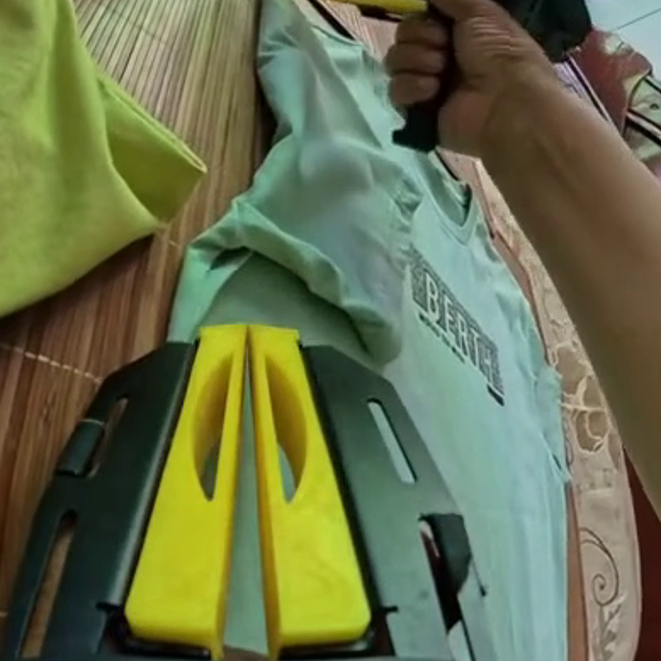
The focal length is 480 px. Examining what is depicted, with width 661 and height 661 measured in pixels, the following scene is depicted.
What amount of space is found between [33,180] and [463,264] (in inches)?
21.40

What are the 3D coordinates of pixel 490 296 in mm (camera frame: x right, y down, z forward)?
(234, -49, 684)

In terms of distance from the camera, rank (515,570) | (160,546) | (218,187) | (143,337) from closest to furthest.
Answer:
(160,546) → (143,337) → (218,187) → (515,570)

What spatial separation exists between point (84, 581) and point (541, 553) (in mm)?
652

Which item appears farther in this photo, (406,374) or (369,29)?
(369,29)

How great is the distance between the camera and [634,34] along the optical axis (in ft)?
5.523

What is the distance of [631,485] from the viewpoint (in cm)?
94.6

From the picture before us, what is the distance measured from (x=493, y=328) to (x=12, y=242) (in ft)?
2.010

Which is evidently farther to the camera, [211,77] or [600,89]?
[600,89]

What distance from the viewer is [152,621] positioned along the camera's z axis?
2.23 inches

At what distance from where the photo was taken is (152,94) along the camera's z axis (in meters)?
0.225

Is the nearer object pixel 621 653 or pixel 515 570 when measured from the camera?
pixel 515 570

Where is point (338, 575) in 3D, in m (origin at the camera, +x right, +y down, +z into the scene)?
(0.002, 0.037, 0.068)

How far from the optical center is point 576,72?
157.6 centimetres

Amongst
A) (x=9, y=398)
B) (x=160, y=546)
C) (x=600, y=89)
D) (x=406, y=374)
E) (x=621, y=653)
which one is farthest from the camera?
(x=600, y=89)

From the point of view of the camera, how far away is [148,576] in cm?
6.2

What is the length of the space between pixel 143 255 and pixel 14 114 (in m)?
0.082

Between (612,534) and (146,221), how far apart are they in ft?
3.509

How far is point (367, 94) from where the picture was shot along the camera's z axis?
0.495 m

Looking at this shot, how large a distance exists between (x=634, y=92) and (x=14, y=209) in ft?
6.979

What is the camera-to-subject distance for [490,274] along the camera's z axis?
28.59 inches

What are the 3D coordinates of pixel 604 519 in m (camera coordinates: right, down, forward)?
(0.582, 0.381, 0.877)

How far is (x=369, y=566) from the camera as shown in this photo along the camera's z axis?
0.229 ft
